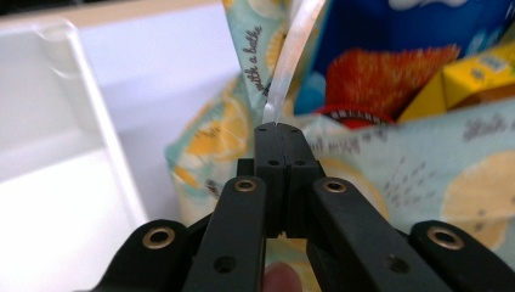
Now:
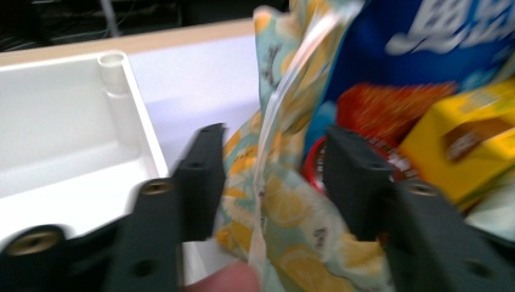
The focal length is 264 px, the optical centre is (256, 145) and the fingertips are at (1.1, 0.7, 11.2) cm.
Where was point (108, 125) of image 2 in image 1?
[64, 111]
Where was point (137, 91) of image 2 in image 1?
[89, 72]
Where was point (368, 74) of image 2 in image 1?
[364, 36]
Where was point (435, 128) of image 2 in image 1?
[443, 97]
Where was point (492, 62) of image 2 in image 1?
[506, 17]
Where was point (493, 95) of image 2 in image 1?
[505, 57]
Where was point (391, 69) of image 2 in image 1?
[393, 28]
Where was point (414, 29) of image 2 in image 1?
out of view
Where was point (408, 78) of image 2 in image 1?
[411, 39]
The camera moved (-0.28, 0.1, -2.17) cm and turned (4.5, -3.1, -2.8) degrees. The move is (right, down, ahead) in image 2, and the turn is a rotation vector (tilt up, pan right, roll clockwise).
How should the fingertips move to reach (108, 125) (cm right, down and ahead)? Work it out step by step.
In image 1: (64, 111)
Lens distortion: small
Corrected for the turn = (64, 111) rotated by (-4.5, 3.1, 2.8) degrees = (88, 124)
Disparity in x = 88 - 108 = -20 px
Pixels from centre = 88 - 256 = -168 px
Depth = (focal length * move right - pixels from centre * move ahead) / disparity = (264 * (-0.28) - (-168) * (-2.17)) / (-20) = (-73.92 - 364.56) / (-20) = -438.48 / (-20) = 21.9 cm
Right of the camera = (x - centre x) * depth / focal length = (108 - 256) * 21.9 / 264 = -12.3 cm
Down from the camera = (y - centre y) * depth / focal length = (125 - 145) * 21.9 / 264 = -1.7 cm
From the fingertips = (right, down, depth) - fingertips = (-12.3, -1.7, 21.9) - (1.1, 0.7, 11.2) = (-13.4, -2.4, 10.7) cm
Between the fingers? no
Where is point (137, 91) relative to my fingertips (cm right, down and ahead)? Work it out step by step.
In image 1: (89, 72)
Lens distortion: small, but there's too little parallax to triangulate reliably
Depth by eye ~ 15.9 cm
Right of the camera = (x - centre x) * depth / focal length = (137 - 256) * 15.9 / 264 = -7.2 cm
Down from the camera = (y - centre y) * depth / focal length = (91 - 145) * 15.9 / 264 = -3.3 cm
From the fingertips = (right, down, depth) - fingertips = (-7.2, -3.3, 15.9) - (1.1, 0.7, 11.2) = (-8.3, -4.0, 4.7) cm
Between the fingers? no
